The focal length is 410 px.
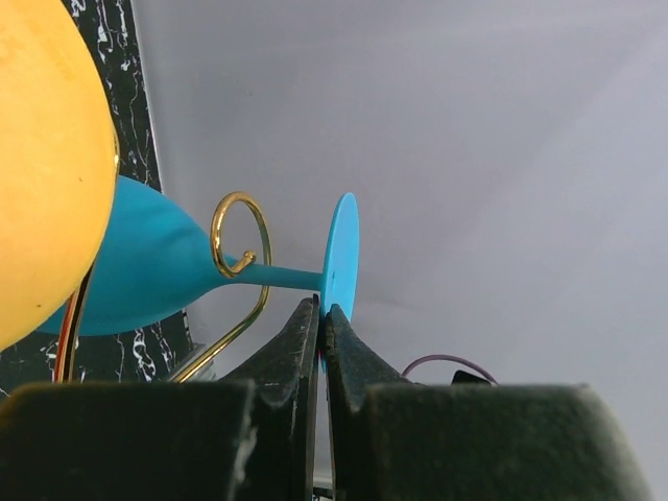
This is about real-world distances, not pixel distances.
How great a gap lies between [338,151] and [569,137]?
0.312 metres

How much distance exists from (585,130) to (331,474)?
60.2 cm

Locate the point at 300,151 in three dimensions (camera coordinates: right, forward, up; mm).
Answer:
(-41, 628, 155)

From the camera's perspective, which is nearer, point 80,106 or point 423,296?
point 80,106

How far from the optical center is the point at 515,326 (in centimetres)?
62.1

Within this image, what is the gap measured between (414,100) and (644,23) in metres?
0.279

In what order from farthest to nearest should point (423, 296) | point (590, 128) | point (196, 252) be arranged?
point (423, 296) > point (590, 128) > point (196, 252)

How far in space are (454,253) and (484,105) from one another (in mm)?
209

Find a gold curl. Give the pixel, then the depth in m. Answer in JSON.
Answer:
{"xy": [240, 235], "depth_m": 0.690}

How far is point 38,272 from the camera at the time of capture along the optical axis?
74mm

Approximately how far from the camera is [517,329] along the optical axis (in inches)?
24.50

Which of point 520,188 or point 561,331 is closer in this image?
point 520,188

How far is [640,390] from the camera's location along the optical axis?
1.985 feet

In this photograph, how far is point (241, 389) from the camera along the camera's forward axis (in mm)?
34

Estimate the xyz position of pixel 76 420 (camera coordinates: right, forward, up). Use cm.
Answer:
(-1.9, 3.1, -1.3)

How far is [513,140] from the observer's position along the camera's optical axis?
54.9 centimetres

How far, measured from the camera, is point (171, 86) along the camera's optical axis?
651 mm

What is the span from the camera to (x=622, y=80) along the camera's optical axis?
50.3 cm
